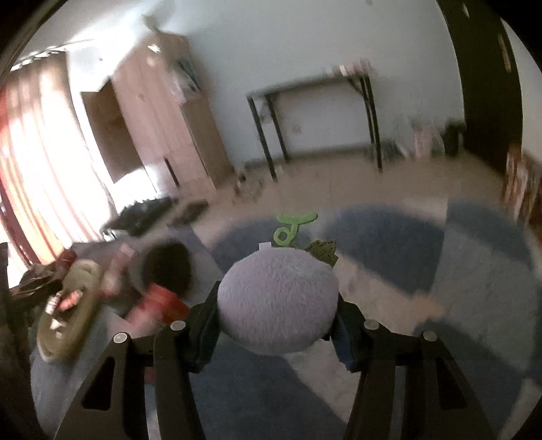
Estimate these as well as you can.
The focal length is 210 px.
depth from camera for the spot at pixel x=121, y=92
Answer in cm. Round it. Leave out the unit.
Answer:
140
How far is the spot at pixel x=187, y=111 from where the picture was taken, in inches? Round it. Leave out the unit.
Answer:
62
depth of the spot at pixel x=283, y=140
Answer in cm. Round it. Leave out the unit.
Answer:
201
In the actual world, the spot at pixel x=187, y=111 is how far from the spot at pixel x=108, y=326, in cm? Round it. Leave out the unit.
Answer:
189
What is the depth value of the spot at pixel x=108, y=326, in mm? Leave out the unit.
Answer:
244
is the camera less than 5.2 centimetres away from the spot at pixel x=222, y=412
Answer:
nope
